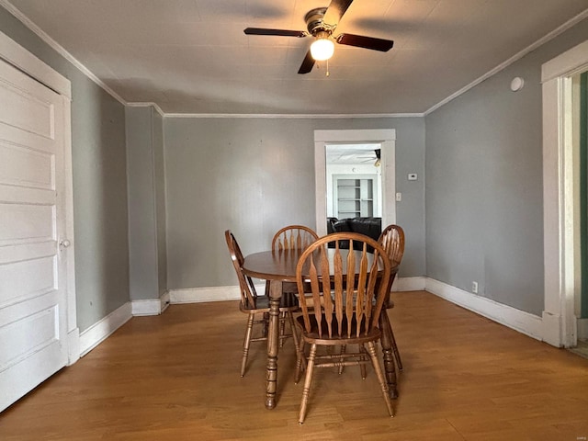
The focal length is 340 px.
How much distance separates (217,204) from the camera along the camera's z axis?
4004mm

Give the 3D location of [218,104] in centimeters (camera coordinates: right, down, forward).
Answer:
(-81, -124, 363)

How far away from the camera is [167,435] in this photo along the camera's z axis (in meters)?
1.54

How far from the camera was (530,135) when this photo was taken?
262cm

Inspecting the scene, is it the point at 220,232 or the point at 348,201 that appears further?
the point at 348,201

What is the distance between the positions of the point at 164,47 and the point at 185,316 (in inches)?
95.1

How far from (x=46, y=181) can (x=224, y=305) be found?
7.09ft

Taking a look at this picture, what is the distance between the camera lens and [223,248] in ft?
13.1

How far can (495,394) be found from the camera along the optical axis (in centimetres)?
183

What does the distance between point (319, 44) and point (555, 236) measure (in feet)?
6.84

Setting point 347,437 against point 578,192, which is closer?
point 347,437

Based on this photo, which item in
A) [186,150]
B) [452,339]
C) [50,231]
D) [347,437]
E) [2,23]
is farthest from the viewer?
[186,150]

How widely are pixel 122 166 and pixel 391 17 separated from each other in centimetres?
276

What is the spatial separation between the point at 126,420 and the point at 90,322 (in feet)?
4.15

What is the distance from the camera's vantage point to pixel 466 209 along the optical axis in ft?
11.3

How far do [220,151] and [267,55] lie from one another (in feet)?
5.36

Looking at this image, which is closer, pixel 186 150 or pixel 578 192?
pixel 578 192

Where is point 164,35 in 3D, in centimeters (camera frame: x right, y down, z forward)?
(-85, -122, 224)

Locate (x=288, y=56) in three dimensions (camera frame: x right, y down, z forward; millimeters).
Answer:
(-46, -1250, 2592)

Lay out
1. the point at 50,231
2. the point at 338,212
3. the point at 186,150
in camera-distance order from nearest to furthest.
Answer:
the point at 50,231
the point at 186,150
the point at 338,212

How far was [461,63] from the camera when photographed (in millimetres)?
2801

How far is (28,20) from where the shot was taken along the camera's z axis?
201 centimetres

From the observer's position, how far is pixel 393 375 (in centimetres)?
183
